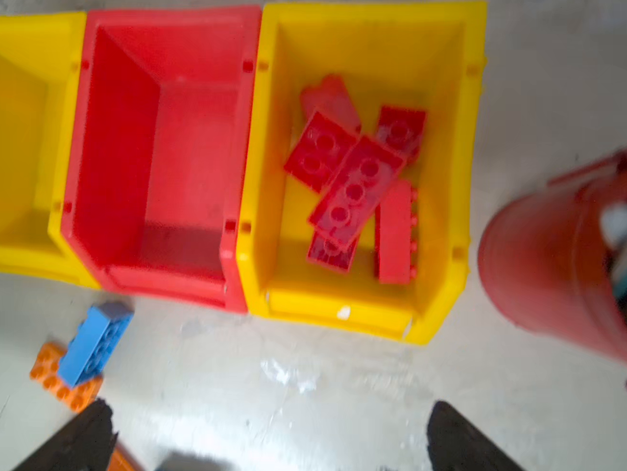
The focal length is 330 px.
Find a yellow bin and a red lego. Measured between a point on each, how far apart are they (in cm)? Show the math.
Yellow bin: pixel (404, 52), depth ≈ 19.7 cm
Red lego: pixel (372, 164), depth ≈ 20.5 cm
Gap in the image plane ≈ 6.5 cm
Depth gap = 20.5 - 19.7 = 0.8 cm
Straight-line distance = √(gap in the image plane² + depth gap²) = √(6.5² + 0.8²) = 6.5 cm
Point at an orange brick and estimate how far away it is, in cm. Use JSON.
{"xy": [78, 396], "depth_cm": 28.5}
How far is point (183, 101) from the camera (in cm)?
28.0
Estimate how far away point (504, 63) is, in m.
0.233
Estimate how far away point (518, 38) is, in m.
0.232
